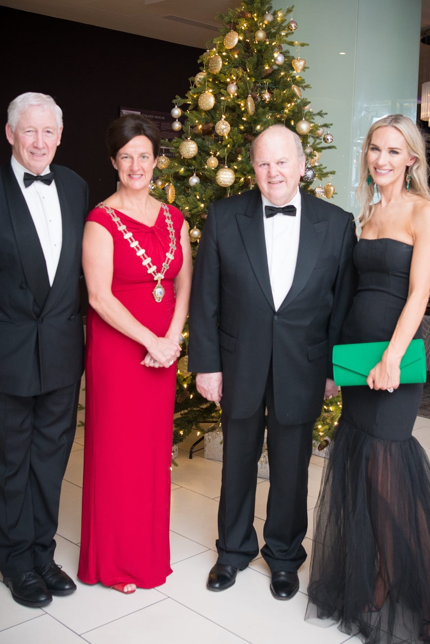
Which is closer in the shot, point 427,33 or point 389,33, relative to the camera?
point 389,33

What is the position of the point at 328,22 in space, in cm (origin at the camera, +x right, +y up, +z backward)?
(101, 266, -665)

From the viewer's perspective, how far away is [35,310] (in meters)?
2.76

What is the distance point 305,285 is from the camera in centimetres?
281

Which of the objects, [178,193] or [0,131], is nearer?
[178,193]

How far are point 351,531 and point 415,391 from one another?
1.84 ft

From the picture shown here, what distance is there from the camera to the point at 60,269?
2.78m

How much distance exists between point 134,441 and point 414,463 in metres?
1.08

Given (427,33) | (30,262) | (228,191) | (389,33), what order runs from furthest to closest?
(427,33) → (389,33) → (228,191) → (30,262)

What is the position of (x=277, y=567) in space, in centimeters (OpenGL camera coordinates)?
(26, -103, -313)

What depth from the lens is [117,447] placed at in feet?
9.78

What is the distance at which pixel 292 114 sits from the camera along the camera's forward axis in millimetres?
4190

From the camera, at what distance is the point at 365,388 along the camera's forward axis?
2747 mm

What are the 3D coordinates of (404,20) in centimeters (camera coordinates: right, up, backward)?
(173, 275, -685)

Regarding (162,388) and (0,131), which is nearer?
(162,388)

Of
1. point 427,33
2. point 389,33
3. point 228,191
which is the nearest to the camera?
point 228,191

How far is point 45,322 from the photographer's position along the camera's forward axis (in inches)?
109

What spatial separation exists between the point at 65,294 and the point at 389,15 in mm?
5152

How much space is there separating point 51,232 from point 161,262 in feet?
1.42

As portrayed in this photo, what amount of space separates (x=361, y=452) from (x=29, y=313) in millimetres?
1322

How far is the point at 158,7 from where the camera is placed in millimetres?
8187

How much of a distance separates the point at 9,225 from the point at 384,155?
4.42ft

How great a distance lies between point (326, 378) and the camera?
3.00m
